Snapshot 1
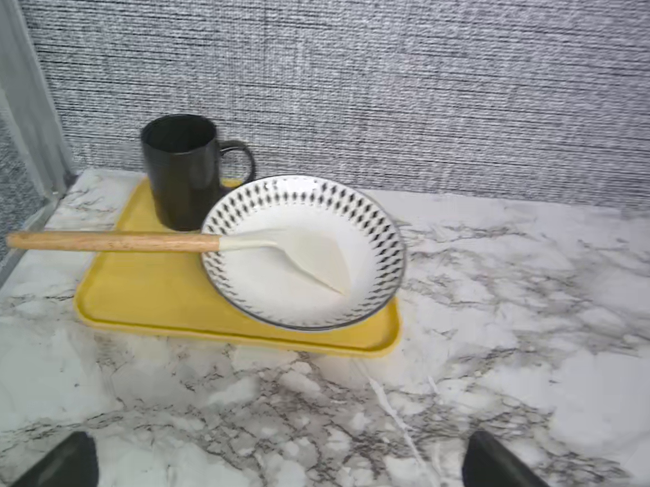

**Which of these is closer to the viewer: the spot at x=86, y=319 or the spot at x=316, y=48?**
the spot at x=86, y=319

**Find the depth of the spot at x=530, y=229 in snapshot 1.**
50.2cm

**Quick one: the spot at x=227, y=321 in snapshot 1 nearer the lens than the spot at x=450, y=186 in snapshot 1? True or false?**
true

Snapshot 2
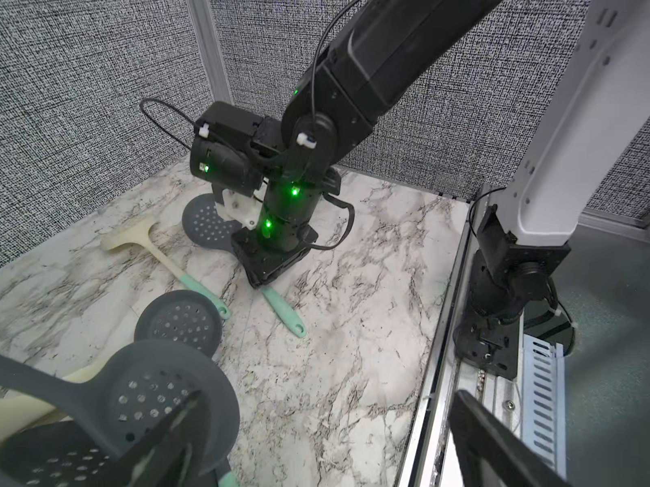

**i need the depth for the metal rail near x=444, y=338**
37.1cm

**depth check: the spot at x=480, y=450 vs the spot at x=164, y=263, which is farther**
the spot at x=164, y=263

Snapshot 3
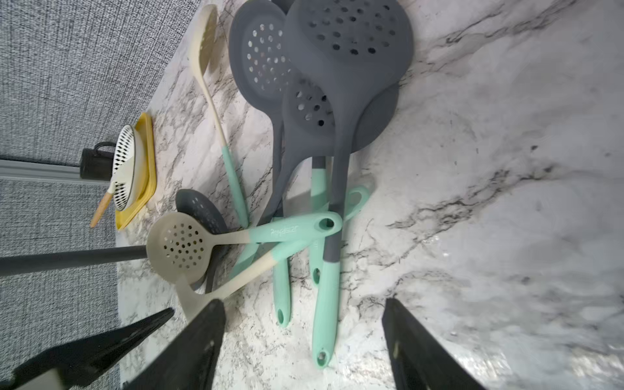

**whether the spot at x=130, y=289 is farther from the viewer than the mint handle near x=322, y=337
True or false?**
true

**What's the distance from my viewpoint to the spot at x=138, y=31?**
44.4cm

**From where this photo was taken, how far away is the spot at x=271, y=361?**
25.2cm

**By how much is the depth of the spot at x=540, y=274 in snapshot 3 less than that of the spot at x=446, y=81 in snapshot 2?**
40.6cm

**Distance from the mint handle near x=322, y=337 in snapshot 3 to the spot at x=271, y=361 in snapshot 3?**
9.6cm

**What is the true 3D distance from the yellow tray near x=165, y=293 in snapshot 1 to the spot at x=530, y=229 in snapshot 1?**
43.4cm

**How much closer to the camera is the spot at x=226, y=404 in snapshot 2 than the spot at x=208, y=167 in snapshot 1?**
15.8cm

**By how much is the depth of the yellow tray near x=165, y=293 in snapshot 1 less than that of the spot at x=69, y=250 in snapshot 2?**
14.6cm

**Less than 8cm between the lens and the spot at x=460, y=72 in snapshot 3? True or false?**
false

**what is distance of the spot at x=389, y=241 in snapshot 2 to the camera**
49.6cm

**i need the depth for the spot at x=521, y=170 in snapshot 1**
54.3cm

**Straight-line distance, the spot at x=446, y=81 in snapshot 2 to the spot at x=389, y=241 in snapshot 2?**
31.7cm

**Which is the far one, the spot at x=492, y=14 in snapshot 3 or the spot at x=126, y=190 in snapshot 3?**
the spot at x=126, y=190 in snapshot 3

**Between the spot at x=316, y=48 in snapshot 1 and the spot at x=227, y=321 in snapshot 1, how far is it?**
30.5cm

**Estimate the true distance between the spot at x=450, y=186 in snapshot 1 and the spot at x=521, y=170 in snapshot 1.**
9.0cm

